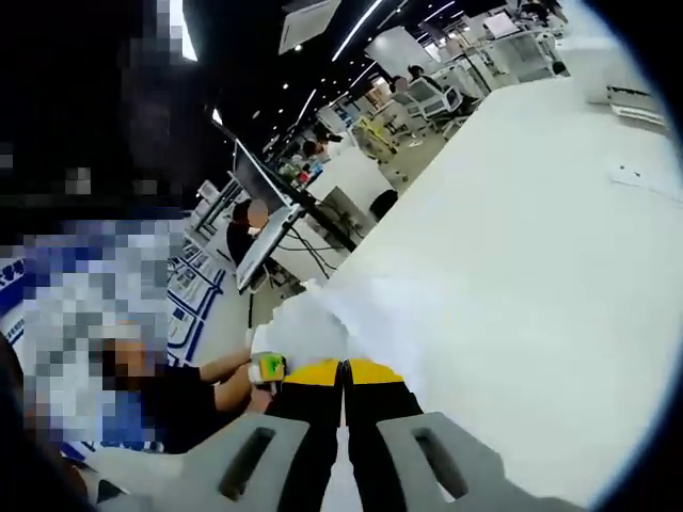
> Compared with the point at [337, 172], is the point at [411, 253] closer to the camera? (Y/N)
Y
> how far away is the point at [511, 332] from the camera in this shot
Roughly is fine.
roughly 128 mm
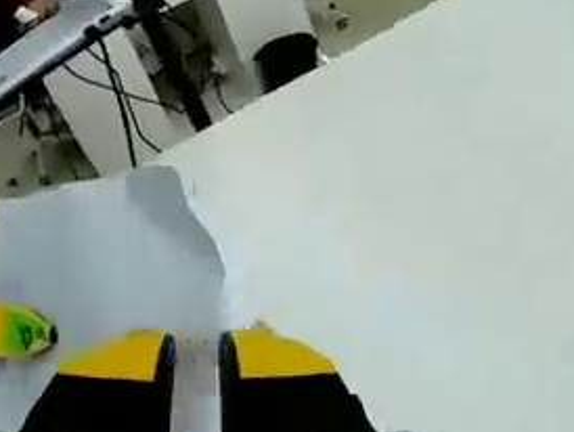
> Compared with the point at [357, 193], is the point at [449, 3] closer to the camera? (Y/N)
N
> how far away is the point at [466, 321] from the camera in this shot
Roughly is fine.
roughly 230 mm
